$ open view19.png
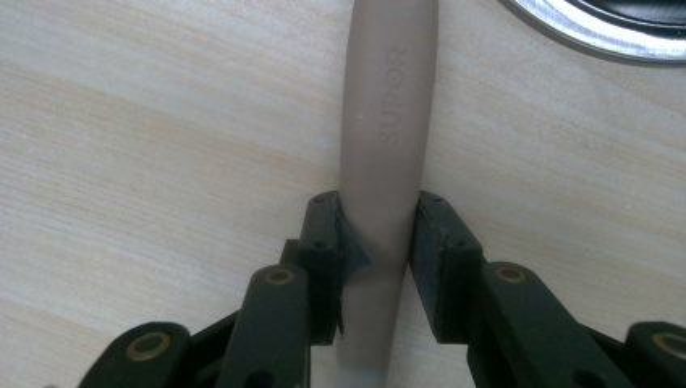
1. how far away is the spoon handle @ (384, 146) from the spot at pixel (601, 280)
Roughly 10.8 cm.
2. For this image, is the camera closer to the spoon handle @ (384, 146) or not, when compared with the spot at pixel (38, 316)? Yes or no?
yes
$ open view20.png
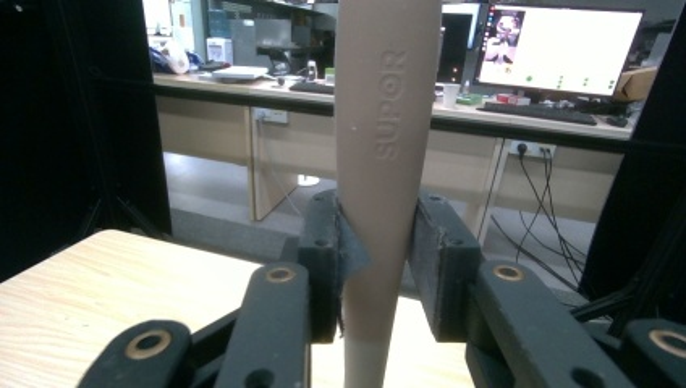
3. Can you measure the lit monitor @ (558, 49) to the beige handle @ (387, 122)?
Looks like 185.4 cm.
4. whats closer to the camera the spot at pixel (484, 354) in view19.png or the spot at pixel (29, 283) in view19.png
The closer one is the spot at pixel (484, 354) in view19.png.
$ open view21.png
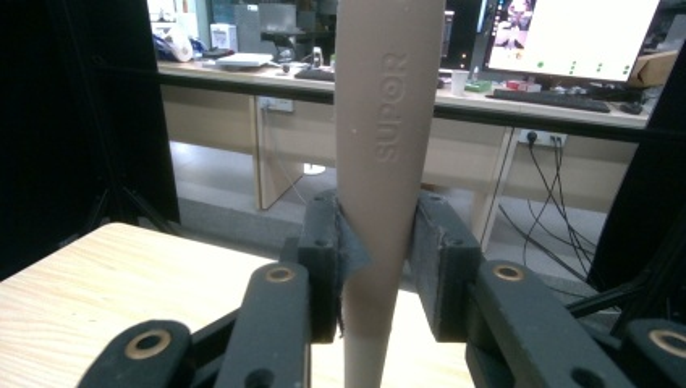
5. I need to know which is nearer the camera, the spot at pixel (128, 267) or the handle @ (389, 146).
It looks like the handle @ (389, 146) is nearer.
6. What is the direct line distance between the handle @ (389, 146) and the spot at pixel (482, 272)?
3.5 cm or so.
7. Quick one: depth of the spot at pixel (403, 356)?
Approximately 44.5 cm.
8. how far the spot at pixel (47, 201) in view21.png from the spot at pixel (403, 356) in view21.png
About 147.4 cm.
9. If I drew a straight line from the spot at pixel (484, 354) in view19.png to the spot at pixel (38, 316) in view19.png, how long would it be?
I'd say 16.7 cm.
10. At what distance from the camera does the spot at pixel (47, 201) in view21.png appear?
I'd say 130.8 cm.
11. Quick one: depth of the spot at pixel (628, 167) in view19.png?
12.0 cm or so.
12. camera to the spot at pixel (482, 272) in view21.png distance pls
Estimated at 7.1 cm.
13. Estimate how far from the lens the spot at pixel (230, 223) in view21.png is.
Maybe 195.2 cm.
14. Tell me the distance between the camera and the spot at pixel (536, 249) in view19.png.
Looks like 12.9 cm.
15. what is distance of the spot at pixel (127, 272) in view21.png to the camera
About 56.7 cm.
